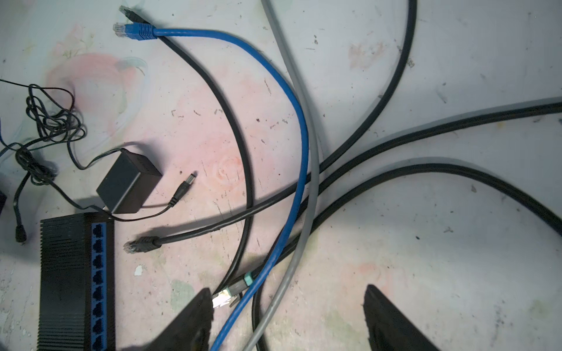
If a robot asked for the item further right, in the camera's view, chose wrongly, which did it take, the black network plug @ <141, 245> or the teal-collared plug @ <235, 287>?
The black network plug

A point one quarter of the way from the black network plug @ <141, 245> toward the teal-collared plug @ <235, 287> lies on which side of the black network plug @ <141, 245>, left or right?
Right

